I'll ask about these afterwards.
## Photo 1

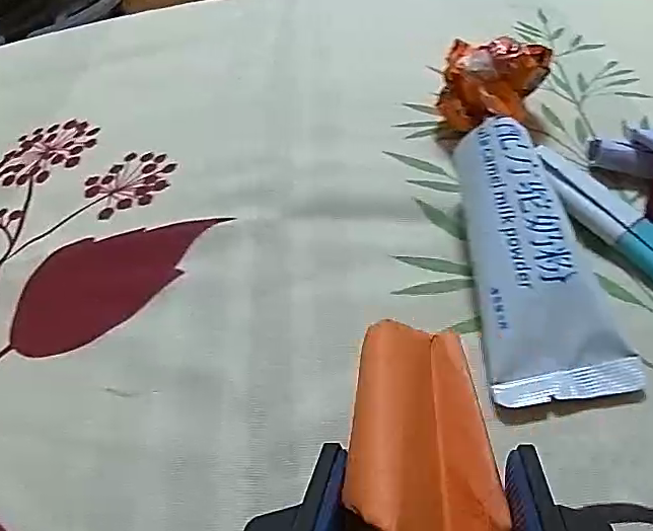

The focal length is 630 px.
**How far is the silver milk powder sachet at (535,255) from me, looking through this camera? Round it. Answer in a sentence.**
It's about 0.17 metres away.

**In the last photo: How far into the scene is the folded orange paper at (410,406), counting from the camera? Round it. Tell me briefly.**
Looks like 0.11 metres.

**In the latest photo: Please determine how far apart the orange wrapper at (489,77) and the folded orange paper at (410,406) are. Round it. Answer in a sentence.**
I get 0.15 metres.

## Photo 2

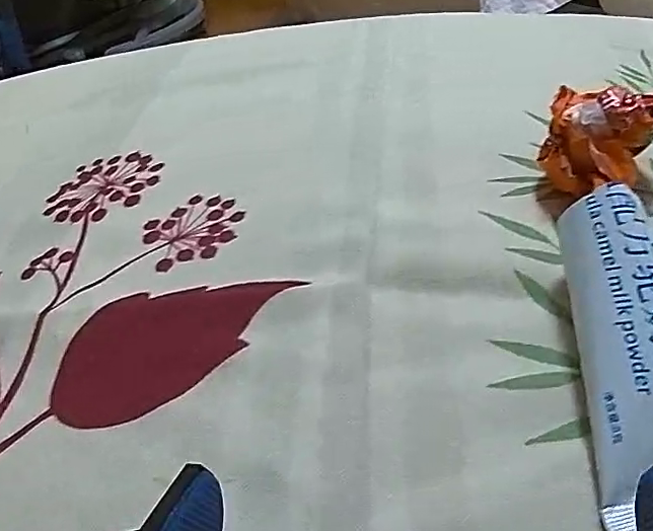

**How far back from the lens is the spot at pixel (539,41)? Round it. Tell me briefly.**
Close to 0.32 metres.

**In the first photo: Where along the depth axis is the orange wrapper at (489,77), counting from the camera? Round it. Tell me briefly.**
Looks like 0.22 metres.

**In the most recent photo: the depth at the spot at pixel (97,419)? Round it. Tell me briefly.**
0.17 metres.

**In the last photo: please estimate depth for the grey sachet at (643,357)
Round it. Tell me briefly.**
Estimated at 0.13 metres.

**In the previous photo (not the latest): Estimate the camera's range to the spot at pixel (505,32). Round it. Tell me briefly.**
Maybe 0.32 metres.

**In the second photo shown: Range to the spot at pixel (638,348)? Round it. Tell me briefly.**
Somewhere near 0.13 metres.

